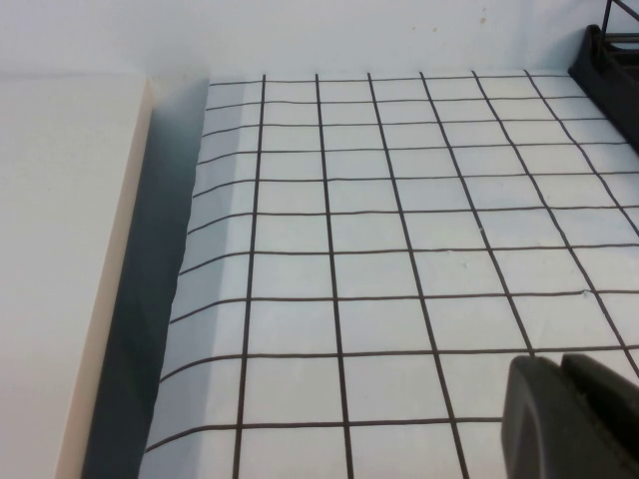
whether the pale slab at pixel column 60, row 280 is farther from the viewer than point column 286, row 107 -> no
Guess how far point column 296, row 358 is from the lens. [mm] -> 322 millimetres
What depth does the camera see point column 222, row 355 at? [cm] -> 32.5 centimetres
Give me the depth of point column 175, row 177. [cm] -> 62.7 centimetres
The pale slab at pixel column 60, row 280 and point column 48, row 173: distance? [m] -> 0.125 metres
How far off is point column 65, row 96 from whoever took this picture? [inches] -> 21.6 inches
